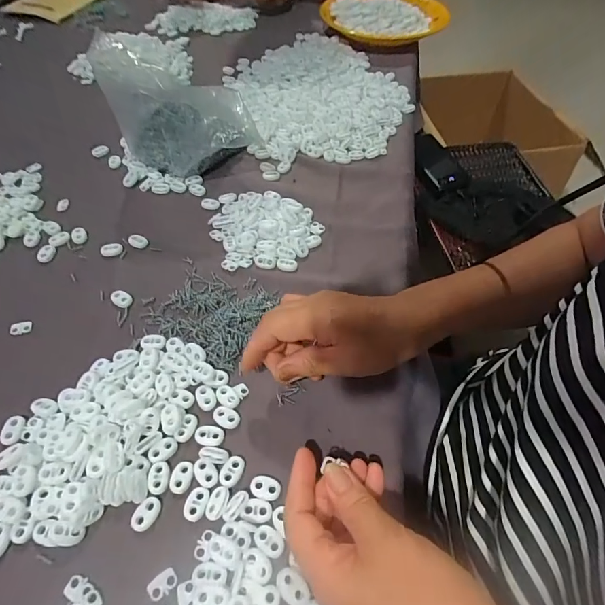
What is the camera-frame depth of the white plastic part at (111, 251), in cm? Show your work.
Edges: (100, 252), (123, 248)
Physical span parallel to the image plane ≈ 2.6 cm
Apparent span = √((123 − 100)² + (252 − 248)²) = 23 px
Focal length ≈ 400 px
Depth = focal length × physical span / apparent span = 400 × 2.6 / 23 = 45.2 cm
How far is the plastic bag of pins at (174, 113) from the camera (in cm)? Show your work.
Edges: (89, 63), (261, 139)
Physical span parallel to the image plane ≈ 21.9 cm
Apparent span = √((261 − 89)² + (139 − 63)²) = 188 px
Depth = focal length × physical span / apparent span = 400 × 21.9 / 188 = 46.6 cm
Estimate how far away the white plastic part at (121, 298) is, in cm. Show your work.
Edges: (110, 299), (132, 299)
Physical span parallel to the image plane ≈ 2.3 cm
Apparent span = 132 − 110 = 22 px
Depth = focal length × physical span / apparent span = 400 × 2.3 / 22 = 41.8 cm
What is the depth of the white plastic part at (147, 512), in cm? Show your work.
Edges: (158, 498), (134, 530)
Physical span parallel to the image plane ≈ 2.8 cm
Apparent span = √((158 − 134)² + (530 − 498)²) = 40 px
Depth = focal length × physical span / apparent span = 400 × 2.8 / 40 = 28.0 cm
